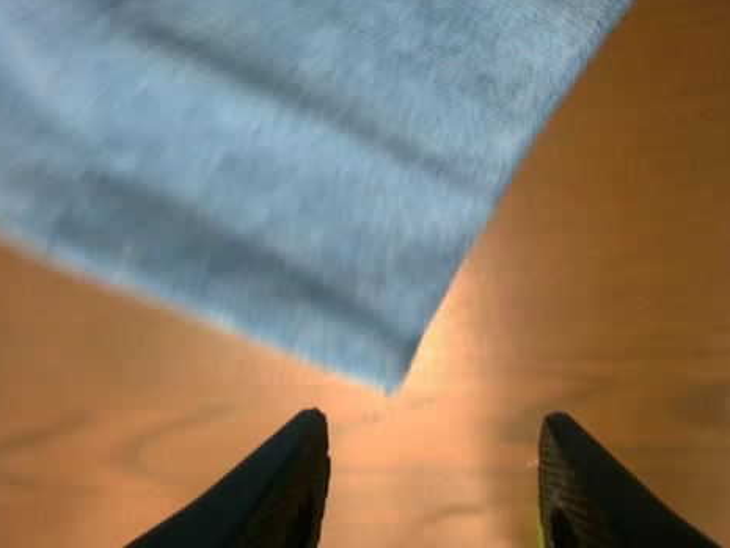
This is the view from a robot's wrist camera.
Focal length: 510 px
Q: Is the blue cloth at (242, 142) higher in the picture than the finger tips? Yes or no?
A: Yes.
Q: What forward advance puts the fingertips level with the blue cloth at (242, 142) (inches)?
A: 4.8 inches.
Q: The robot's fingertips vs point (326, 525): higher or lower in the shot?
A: Higher.
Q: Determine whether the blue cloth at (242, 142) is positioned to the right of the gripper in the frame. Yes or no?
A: No.
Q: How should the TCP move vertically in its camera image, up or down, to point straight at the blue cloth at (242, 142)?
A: Up.
